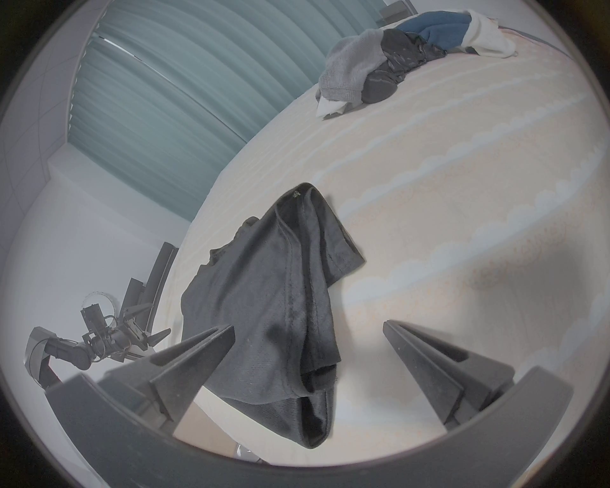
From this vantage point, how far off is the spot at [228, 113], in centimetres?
~111.8 centimetres
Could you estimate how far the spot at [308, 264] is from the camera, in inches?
~4.8 inches
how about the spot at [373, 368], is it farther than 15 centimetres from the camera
no
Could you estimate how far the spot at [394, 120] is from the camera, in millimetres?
~158 millimetres
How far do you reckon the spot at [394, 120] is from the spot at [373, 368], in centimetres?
~24.9 centimetres
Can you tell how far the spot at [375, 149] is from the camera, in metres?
~0.158 metres
